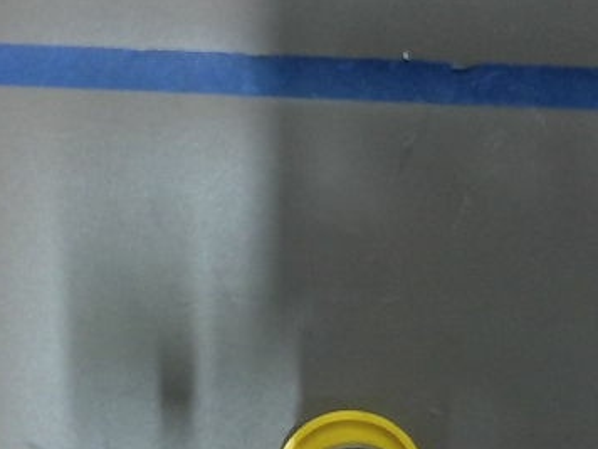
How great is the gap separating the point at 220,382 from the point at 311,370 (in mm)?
24

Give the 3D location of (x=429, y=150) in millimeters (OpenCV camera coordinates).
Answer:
(32, -18, 197)

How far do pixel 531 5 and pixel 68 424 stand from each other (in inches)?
6.19

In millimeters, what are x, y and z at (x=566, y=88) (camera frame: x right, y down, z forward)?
(66, -33, 196)

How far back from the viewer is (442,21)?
0.638ft

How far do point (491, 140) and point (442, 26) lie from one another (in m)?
0.03

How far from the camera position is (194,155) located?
0.20m

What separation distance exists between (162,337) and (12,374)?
4.0cm

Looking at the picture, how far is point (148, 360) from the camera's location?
0.20m

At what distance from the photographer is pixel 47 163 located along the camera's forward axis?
19.5cm

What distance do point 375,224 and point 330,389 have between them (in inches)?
1.75

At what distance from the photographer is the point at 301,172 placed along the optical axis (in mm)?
197

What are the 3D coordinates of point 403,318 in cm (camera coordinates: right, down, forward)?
(2.7, 2.4, 20.0)

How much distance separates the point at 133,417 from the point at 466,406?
88 millimetres

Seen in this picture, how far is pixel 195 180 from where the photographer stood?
7.73 inches

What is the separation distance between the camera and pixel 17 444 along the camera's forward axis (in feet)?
0.66

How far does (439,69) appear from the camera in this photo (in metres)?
0.20

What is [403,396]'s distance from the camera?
20.2 cm
